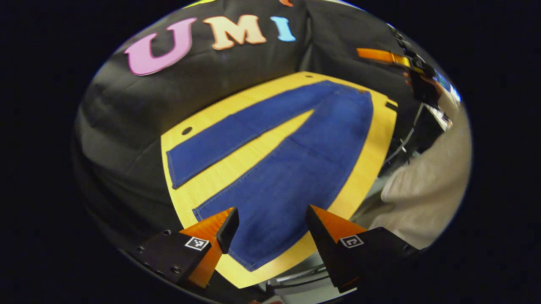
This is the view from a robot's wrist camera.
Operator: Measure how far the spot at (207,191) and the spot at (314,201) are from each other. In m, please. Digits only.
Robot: 0.199
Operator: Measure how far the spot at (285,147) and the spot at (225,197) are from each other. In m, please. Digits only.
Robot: 0.173
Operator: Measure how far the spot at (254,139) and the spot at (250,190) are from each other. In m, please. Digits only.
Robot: 0.156
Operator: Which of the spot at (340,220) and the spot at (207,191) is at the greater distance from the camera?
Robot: spot at (207,191)
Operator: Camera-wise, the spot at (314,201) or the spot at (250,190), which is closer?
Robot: spot at (314,201)
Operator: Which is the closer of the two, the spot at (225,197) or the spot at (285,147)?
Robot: spot at (225,197)
